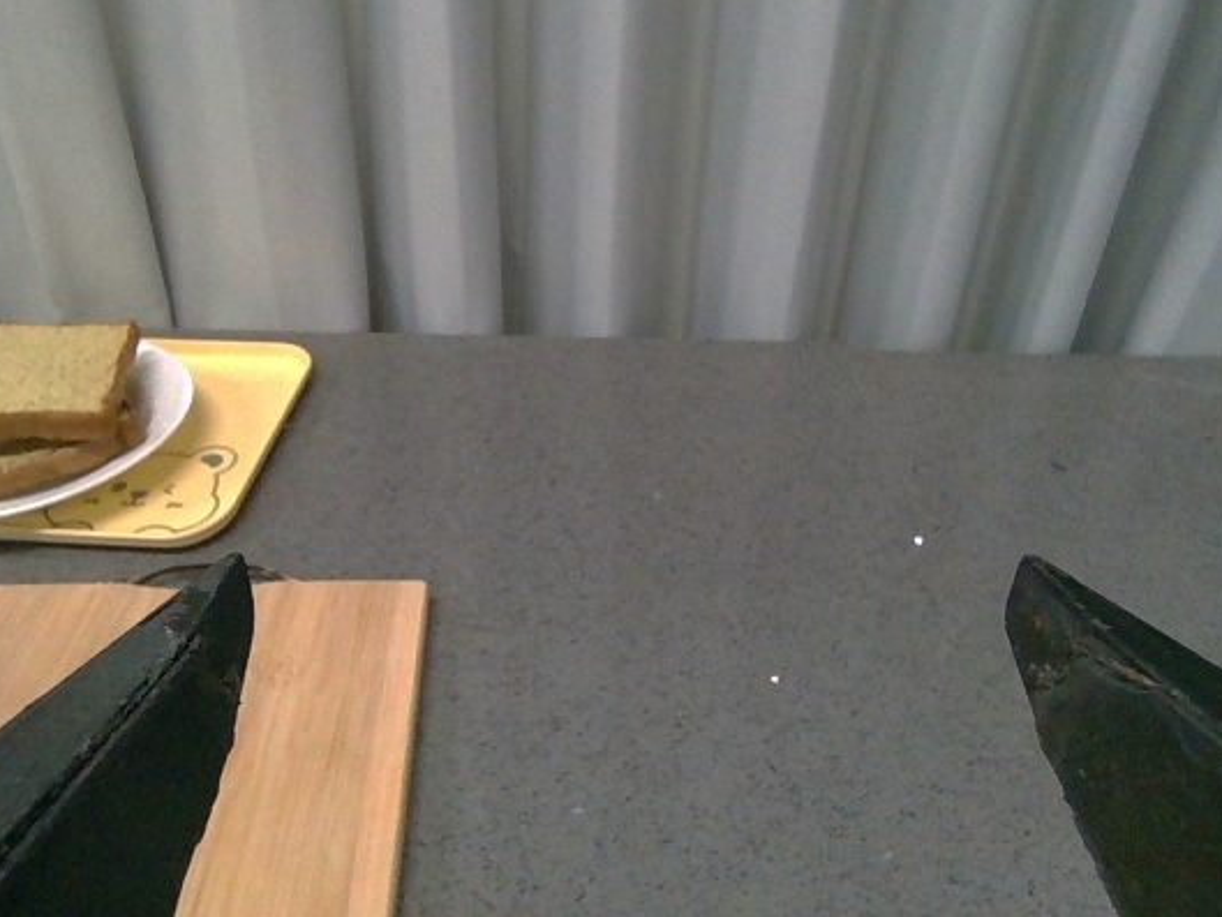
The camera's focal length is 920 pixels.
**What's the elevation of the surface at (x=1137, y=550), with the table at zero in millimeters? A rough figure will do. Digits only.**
0

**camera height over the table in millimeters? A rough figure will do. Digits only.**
349

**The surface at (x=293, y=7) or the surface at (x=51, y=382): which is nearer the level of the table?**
surface at (x=51, y=382)

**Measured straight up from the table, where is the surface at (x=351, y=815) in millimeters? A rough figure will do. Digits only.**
20

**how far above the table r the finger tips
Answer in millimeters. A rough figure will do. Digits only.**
280

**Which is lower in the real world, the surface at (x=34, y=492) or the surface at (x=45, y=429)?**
surface at (x=34, y=492)

